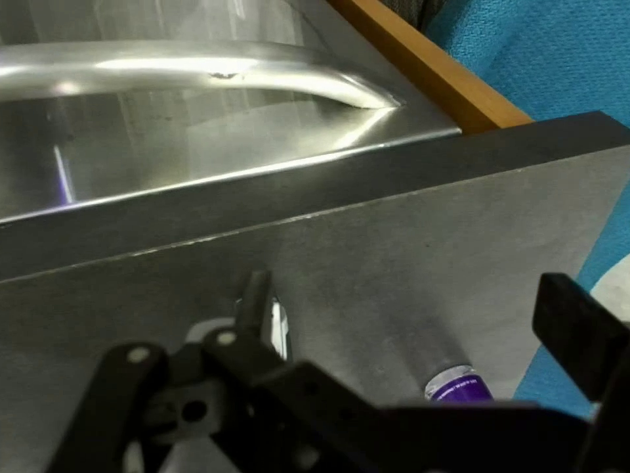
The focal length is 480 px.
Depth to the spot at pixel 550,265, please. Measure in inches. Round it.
13 in
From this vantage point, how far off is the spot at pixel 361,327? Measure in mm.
308 mm
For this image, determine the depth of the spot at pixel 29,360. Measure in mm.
233 mm
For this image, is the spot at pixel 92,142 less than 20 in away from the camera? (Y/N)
Y
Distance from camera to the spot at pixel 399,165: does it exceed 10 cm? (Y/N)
Y
